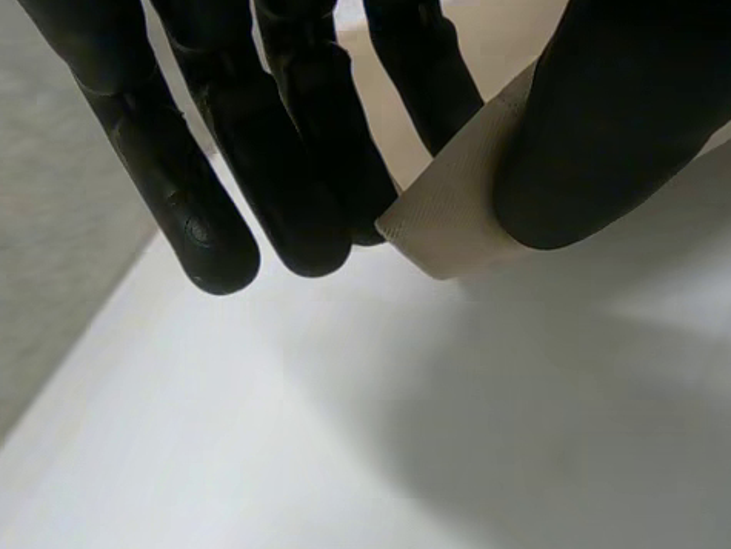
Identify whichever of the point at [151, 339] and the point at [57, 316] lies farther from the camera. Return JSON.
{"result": "point at [57, 316]"}
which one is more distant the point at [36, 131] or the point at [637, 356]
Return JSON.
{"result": "point at [36, 131]"}
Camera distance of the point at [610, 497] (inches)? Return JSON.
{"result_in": 7.8}
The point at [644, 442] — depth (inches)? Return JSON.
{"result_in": 8.0}
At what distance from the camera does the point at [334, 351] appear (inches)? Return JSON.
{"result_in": 12.8}
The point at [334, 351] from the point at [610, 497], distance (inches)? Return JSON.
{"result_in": 6.5}
